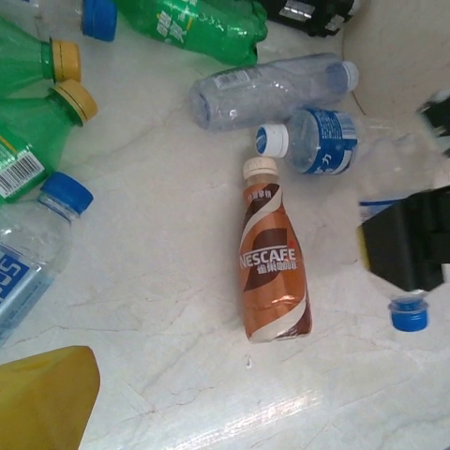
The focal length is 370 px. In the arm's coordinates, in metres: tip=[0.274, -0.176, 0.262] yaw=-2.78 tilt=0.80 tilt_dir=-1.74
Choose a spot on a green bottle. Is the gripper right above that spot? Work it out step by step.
Green bottle: at (194, 22)
Spot straight below the gripper: (143, 324)
Error right in the picture ≈ 0.015 m
Error up in the picture ≈ 0.249 m
Picture right, in the arm's axes = (cos(yaw), sin(yaw)) = (cos(-2.78), sin(-2.78)) = (-0.935, -0.354)
Picture up, in the arm's axes = (-sin(yaw), cos(yaw)) = (0.354, -0.935)
Move = error right · picture right + error up · picture up = 0.015 · (-0.935, -0.354) + 0.249 · (0.354, -0.935) = (0.074, -0.238) m
Target = tip + move = (0.274, -0.176) + (0.074, -0.238) = (0.348, -0.414) m
Length of the move = √(0.074² + (-0.238)²) = 0.249 m
Lined up (within 0.02 m)? 0.249 ≥ 0.02, so no
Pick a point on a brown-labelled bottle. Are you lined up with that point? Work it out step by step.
Brown-labelled bottle: at (276, 272)
Spot straight below the gripper: (143, 324)
Error right in the picture ≈ 0.092 m
Error up in the picture ≈ 0.041 m
Picture right, in the arm's axes = (cos(yaw), sin(yaw)) = (cos(-2.78), sin(-2.78)) = (-0.935, -0.354)
Picture up, in the arm's axes = (-sin(yaw), cos(yaw)) = (0.354, -0.935)
Move = error right · picture right + error up · picture up = 0.092 · (-0.935, -0.354) + 0.041 · (0.354, -0.935) = (-0.072, -0.071) m
Target = tip + move = (0.274, -0.176) + (-0.072, -0.071) = (0.202, -0.247) m
Length of the move = √((-0.072)² + (-0.071)²) = 0.101 m
Lined up (within 0.02 m)? 0.101 ≥ 0.02, so no
